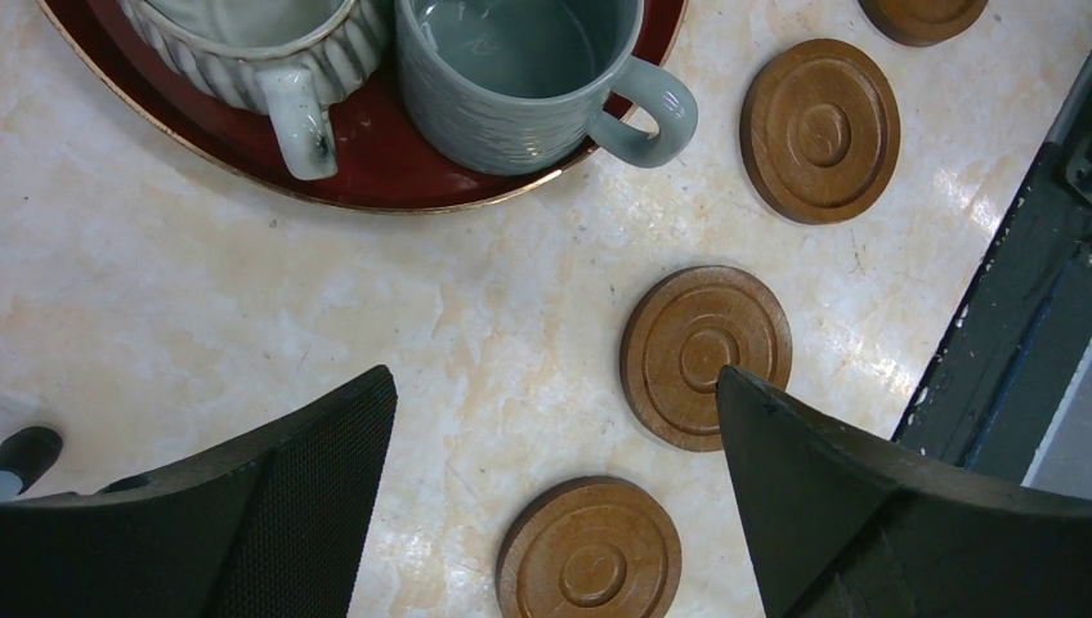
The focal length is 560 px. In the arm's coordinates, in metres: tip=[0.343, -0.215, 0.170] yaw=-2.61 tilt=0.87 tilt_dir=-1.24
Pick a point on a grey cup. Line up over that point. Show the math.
Grey cup: pixel (513, 65)
Where the gripper would land: (488, 337)
Gap right in the picture: about 0.010 m
Gap up in the picture: about 0.139 m
Picture right, in the arm's axes = (cos(yaw), sin(yaw)) = (cos(-2.61), sin(-2.61)) = (-0.862, -0.507)
Picture up, in the arm's axes = (-sin(yaw), cos(yaw)) = (0.507, -0.862)
Move = gap right * picture right + gap up * picture up = 0.010 * (-0.862, -0.507) + 0.139 * (0.507, -0.862) = (0.062, -0.125) m
Target = tip + move = (0.343, -0.215) + (0.062, -0.125) = (0.405, -0.340) m
Distance to move = sqrt(0.062^2 + (-0.125)^2) = 0.140 m
Lined up before moving (within 0.02 m)? 0.140 >= 0.02, so no
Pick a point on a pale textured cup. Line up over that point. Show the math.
Pale textured cup: pixel (278, 57)
Where the gripper would land: (488, 337)
Gap right in the picture: about -0.083 m
Gap up in the picture: about 0.105 m
Picture right, in the arm's axes = (cos(yaw), sin(yaw)) = (cos(-2.61), sin(-2.61)) = (-0.862, -0.507)
Picture up, in the arm's axes = (-sin(yaw), cos(yaw)) = (0.507, -0.862)
Move = gap right * picture right + gap up * picture up = -0.083 * (-0.862, -0.507) + 0.105 * (0.507, -0.862) = (0.125, -0.048) m
Target = tip + move = (0.343, -0.215) + (0.125, -0.048) = (0.468, -0.263) m
Distance to move = sqrt(0.125^2 + (-0.048)^2) = 0.134 m
Lined up before moving (within 0.02 m)? 0.134 >= 0.02, so no
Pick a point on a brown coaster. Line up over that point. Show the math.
Brown coaster: pixel (820, 110)
Where the gripper would land: (488, 337)
Gap right in the picture: about 0.201 m
Gap up in the picture: about 0.137 m
Picture right, in the arm's axes = (cos(yaw), sin(yaw)) = (cos(-2.61), sin(-2.61)) = (-0.862, -0.507)
Picture up, in the arm's axes = (-sin(yaw), cos(yaw)) = (0.507, -0.862)
Move = gap right * picture right + gap up * picture up = 0.201 * (-0.862, -0.507) + 0.137 * (0.507, -0.862) = (-0.104, -0.220) m
Target = tip + move = (0.343, -0.215) + (-0.104, -0.220) = (0.239, -0.435) m
Distance to move = sqrt((-0.104)^2 + (-0.220)^2) = 0.243 m
Lined up before moving (within 0.02 m)? 0.243 >= 0.02, so no
